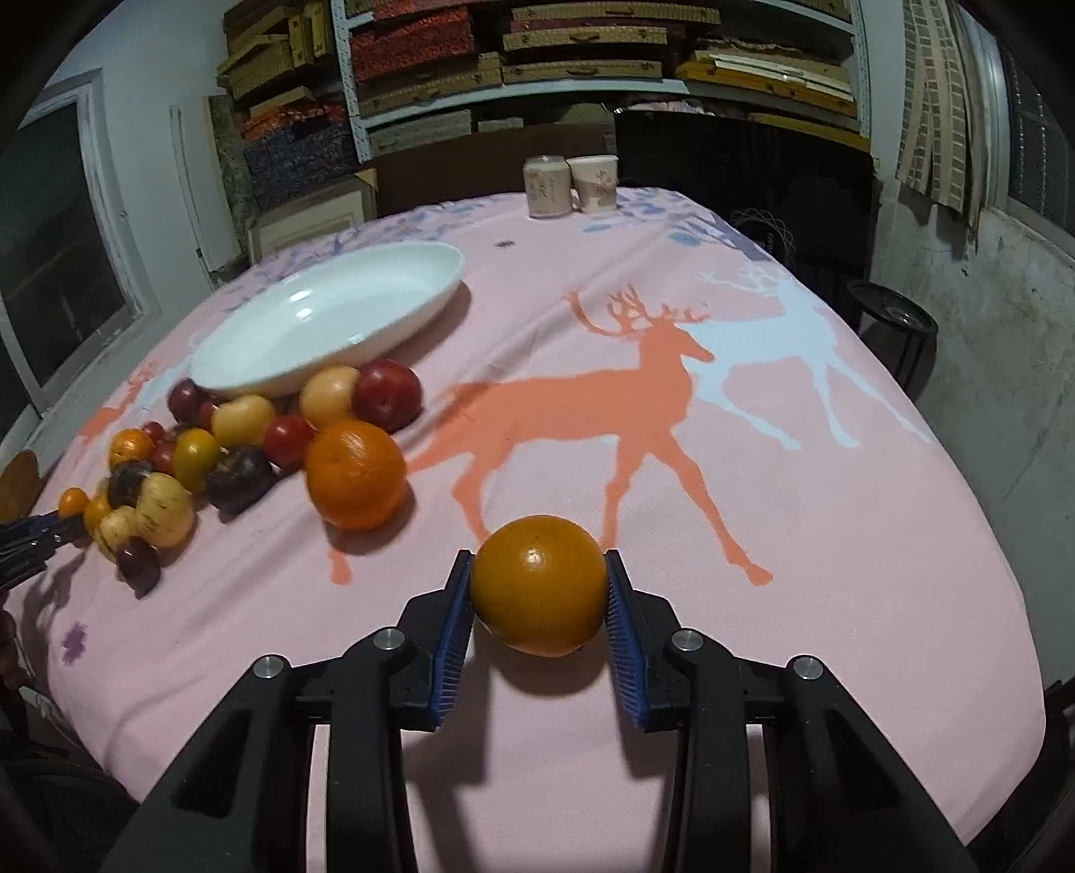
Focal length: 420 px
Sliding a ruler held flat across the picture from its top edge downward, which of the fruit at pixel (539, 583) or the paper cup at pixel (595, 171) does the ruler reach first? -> the paper cup
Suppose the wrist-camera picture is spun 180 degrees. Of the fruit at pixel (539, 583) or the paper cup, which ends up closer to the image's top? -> the fruit
